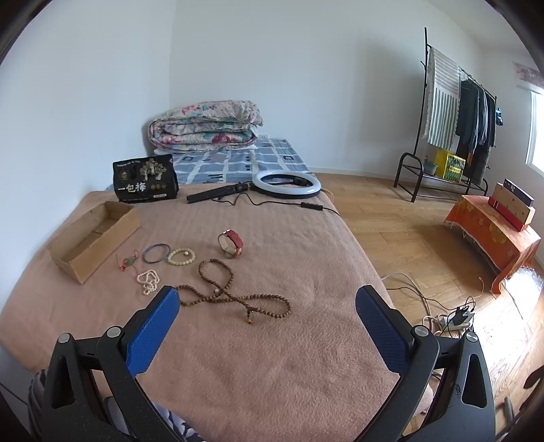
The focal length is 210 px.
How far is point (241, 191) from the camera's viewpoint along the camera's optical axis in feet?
2.31

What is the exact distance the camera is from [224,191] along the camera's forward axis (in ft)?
2.19

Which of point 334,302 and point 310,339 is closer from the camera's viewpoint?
point 310,339

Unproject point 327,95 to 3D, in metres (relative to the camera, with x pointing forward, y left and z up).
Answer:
(1.481, -0.514, 1.117)

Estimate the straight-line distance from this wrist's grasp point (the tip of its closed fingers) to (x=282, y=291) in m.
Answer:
0.25

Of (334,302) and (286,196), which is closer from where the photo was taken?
(334,302)

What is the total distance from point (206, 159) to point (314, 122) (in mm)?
1061

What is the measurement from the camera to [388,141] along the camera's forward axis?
1.70m

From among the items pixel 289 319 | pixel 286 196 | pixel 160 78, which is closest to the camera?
pixel 289 319

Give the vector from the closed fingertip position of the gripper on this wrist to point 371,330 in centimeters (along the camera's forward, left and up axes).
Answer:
(-4.5, -5.0, -1.4)

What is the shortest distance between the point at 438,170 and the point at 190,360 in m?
2.27

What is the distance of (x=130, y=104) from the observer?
87.7 centimetres

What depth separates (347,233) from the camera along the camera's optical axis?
21.14 inches

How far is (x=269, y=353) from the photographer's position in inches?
10.40

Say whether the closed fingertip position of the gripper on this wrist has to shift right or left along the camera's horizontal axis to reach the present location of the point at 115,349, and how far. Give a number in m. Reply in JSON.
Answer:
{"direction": "left", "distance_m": 0.057}

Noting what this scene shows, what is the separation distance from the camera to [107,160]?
0.78 m

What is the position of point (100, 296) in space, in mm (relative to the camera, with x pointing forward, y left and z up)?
(305, 337, -142)

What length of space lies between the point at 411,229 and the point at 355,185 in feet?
2.28

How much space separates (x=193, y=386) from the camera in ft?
0.69

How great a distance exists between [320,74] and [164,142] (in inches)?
52.85

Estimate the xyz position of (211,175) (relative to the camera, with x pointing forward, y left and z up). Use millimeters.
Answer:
(865, 241, 217)

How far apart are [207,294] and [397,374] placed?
0.35 metres

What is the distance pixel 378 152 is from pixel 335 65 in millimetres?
938

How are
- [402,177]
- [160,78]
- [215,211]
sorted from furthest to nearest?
[402,177], [160,78], [215,211]

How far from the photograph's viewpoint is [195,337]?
0.28 m

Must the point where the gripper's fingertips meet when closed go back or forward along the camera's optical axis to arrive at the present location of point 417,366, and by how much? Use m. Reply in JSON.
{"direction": "back", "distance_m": 0.084}

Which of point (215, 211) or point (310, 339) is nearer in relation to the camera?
point (310, 339)
